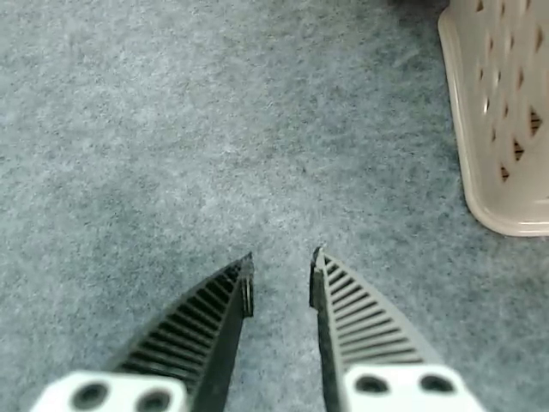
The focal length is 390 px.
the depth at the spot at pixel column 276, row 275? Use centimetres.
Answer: 17.0 cm
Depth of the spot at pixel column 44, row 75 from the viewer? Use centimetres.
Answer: 26.6 cm
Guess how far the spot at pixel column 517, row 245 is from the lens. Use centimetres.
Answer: 15.8 cm
